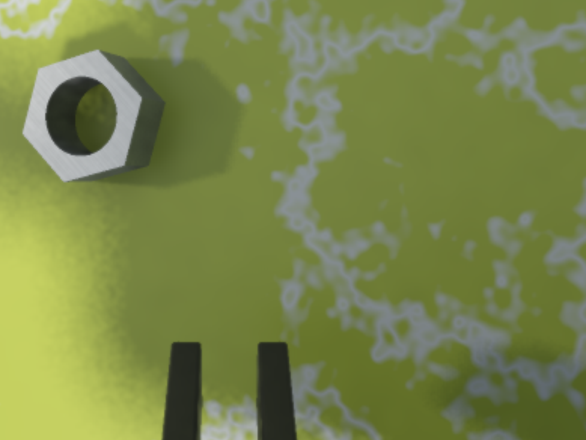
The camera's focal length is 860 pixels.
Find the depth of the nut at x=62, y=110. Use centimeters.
12.0 cm
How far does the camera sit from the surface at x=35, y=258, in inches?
5.0 in
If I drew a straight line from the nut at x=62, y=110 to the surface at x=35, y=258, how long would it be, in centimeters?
2.3 cm
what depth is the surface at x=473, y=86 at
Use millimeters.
110 mm
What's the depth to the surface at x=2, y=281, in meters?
0.128 m
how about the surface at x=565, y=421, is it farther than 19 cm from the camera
no
